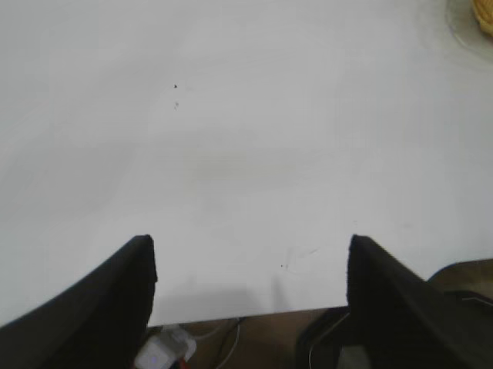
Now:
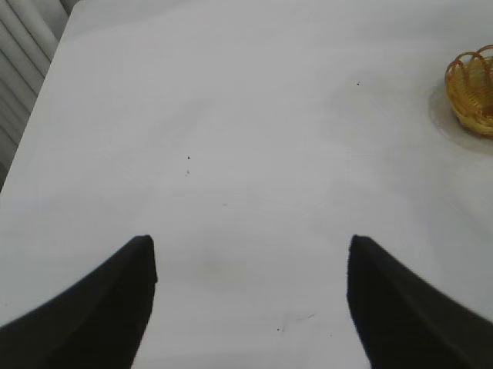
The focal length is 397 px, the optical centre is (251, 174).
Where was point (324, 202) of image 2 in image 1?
[326, 131]
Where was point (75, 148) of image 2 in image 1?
[50, 79]
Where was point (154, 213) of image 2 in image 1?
[147, 152]
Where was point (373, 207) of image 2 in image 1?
[377, 134]
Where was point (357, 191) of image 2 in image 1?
[361, 117]
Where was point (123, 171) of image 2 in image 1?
[107, 104]
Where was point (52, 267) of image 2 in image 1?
[52, 215]
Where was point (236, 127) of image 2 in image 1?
[227, 44]
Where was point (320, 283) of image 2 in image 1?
[321, 218]
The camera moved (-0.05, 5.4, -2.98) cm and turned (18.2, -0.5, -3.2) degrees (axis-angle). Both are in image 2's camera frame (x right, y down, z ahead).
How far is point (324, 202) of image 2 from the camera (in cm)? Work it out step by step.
Same point in image 1: (326, 131)
Lens distortion: small
With the camera's turn undone = (326, 131) rotated by (-18.2, 0.5, 3.2) degrees = (330, 263)
Shift in y = 263 - 202 = 61 px
Pixels from centre = 263 - 174 = 89 px
Depth = (focal length · move down - pixels from centre · move ahead) / shift = (397 · 5.4 - 89 · (-2.98)) / 61 = (2143.8 - (-265.22)) / 61 = 2409.02 / 61 = 39.5 cm
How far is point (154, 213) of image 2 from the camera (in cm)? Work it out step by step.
Same point in image 1: (147, 152)
Lens distortion: small
With the camera's turn undone = (147, 152) rotated by (-18.2, 0.5, 3.2) degrees = (145, 274)
Shift in y = 274 - 213 = 61 px
Pixels from centre = 274 - 174 = 100 px
Depth = (focal length · move down - pixels from centre · move ahead) / shift = (397 · 5.4 - 100 · (-2.98)) / 61 = (2143.8 - (-298)) / 61 = 2441.8 / 61 = 40.0 cm
